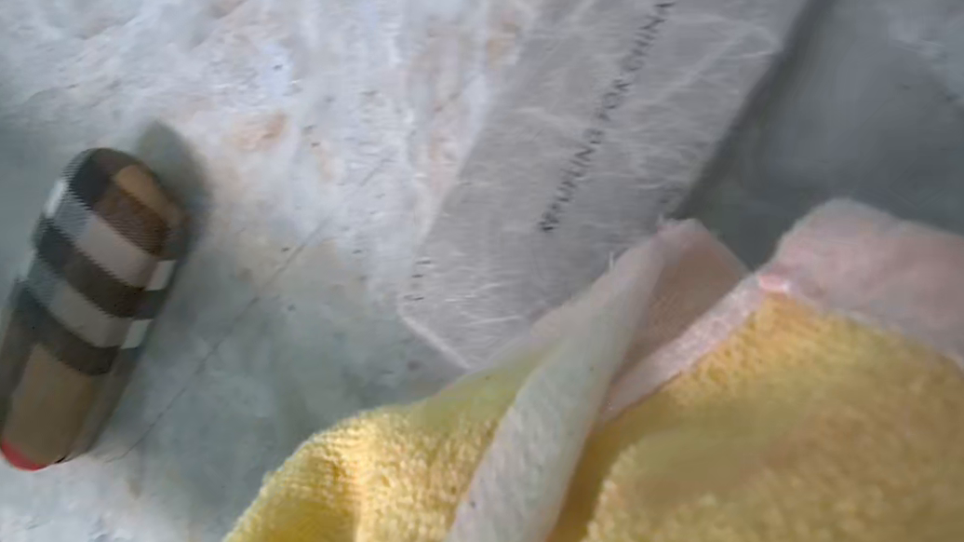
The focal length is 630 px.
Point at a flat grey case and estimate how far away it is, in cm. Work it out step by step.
Pixel: (641, 82)
Edges: (524, 38), (716, 153)
Apparent span = sqrt((716 - 524)^2 + (153 - 38)^2) = 224 px
Physical span ≈ 6.6 cm
Depth = focal length * physical span / apparent span = 630 * 6.6 / 224 = 18.6 cm
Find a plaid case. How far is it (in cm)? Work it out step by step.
Pixel: (87, 305)
Edges: (19, 467), (142, 160)
Apparent span = sqrt((142 - 19)^2 + (467 - 160)^2) = 331 px
Physical span ≈ 16.1 cm
Depth = focal length * physical span / apparent span = 630 * 16.1 / 331 = 30.6 cm
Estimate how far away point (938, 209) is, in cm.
18.1
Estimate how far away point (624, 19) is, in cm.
18.2
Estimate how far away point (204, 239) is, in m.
0.30
